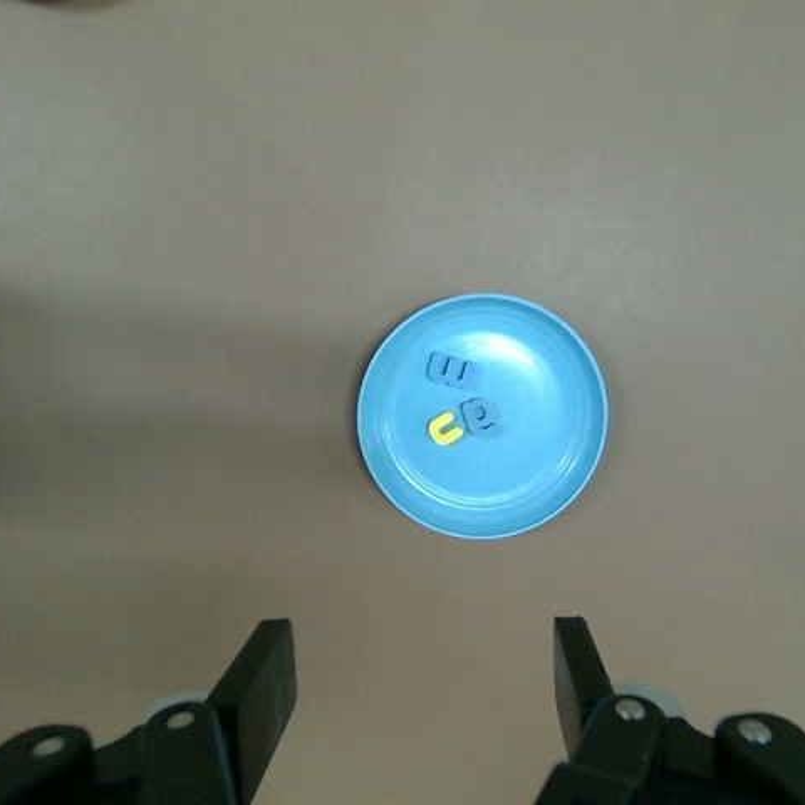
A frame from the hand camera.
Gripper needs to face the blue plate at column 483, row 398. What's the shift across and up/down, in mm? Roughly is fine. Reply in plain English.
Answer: Move 28 millimeters to the right and 23 millimeters up.
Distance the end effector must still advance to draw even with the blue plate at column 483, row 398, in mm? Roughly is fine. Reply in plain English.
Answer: 368 millimeters ahead.
